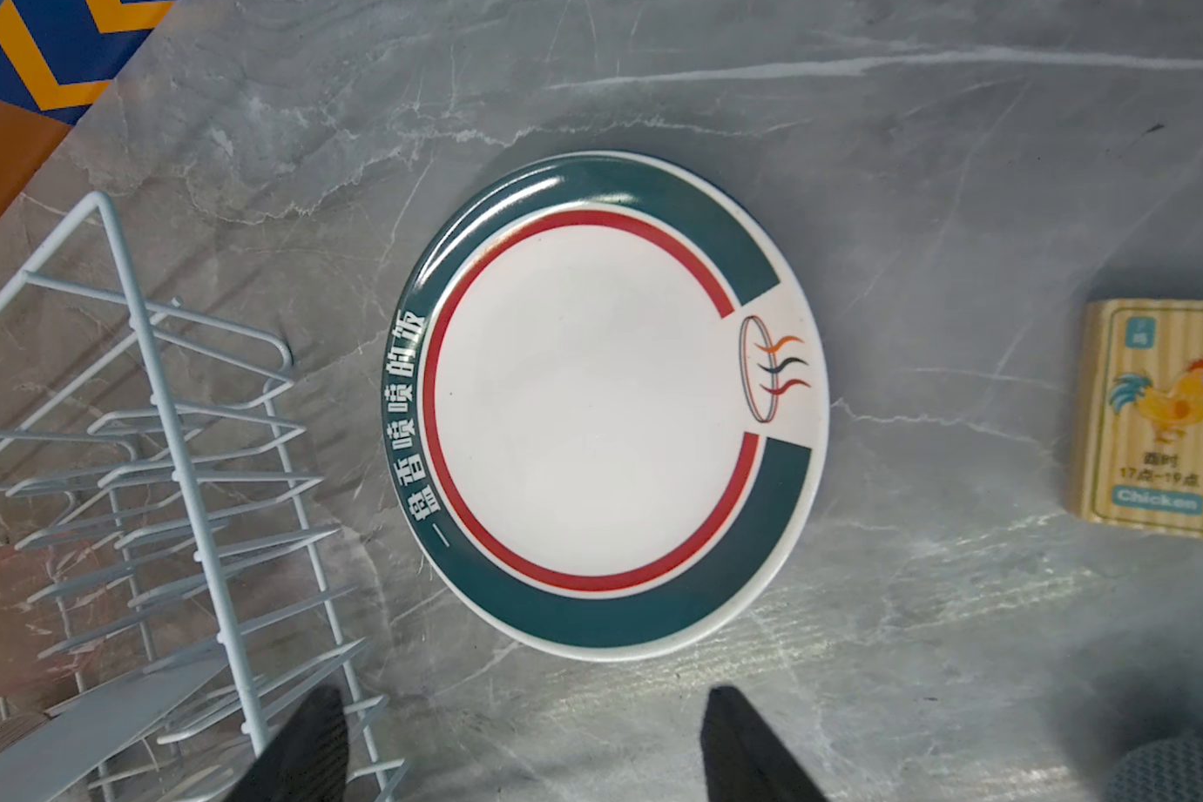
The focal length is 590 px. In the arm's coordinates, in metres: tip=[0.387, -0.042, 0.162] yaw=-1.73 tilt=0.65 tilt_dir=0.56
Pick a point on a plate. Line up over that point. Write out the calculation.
Plate: at (603, 386)
Spot straight below the gripper: (691, 532)
Gap right in the image ≈ -0.036 m
Gap up in the image ≈ 0.050 m
Image right, in the arm's axes = (cos(yaw), sin(yaw)) = (cos(-1.73), sin(-1.73)) = (-0.159, -0.987)
Image up, in the arm's axes = (-sin(yaw), cos(yaw)) = (0.987, -0.159)
Move = gap right × image right + gap up × image up = -0.036 × (-0.159, -0.987) + 0.050 × (0.987, -0.159) = (0.055, 0.028) m
Target = tip + move = (0.387, -0.042) + (0.055, 0.028) = (0.442, -0.014) m
Length of the move = √(0.055² + 0.028²) = 0.062 m
Already lined up (within 0.02 m)? 0.062 ≥ 0.02, so no
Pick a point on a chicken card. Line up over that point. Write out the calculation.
Chicken card: at (1160, 349)
Spot straight below the gripper: (691, 532)
Gap right in the image ≈ 0.126 m
Gap up in the image ≈ 0.059 m
Image right, in the arm's axes = (cos(yaw), sin(yaw)) = (cos(-1.73), sin(-1.73)) = (-0.159, -0.987)
Image up, in the arm's axes = (-sin(yaw), cos(yaw)) = (0.987, -0.159)
Move = gap right × image right + gap up × image up = 0.126 × (-0.159, -0.987) + 0.059 × (0.987, -0.159) = (0.038, -0.134) m
Target = tip + move = (0.387, -0.042) + (0.038, -0.134) = (0.425, -0.176) m
Length of the move = √(0.038² + (-0.134)²) = 0.139 m
Already lined up (within 0.02 m)? 0.139 ≥ 0.02, so no
